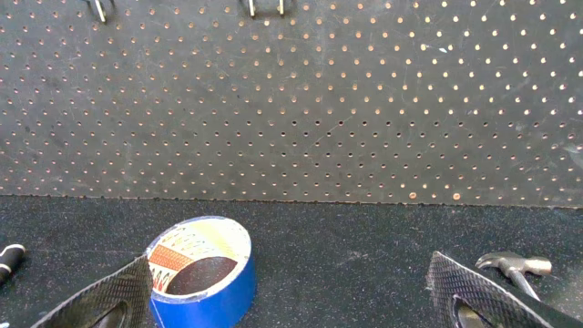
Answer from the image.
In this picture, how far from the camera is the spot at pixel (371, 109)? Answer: 31.5 centimetres
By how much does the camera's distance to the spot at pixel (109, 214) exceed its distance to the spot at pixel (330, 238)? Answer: 4.8 centimetres
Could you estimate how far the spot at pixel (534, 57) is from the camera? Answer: 27.9 centimetres
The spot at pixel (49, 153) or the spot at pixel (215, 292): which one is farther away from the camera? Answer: the spot at pixel (49, 153)
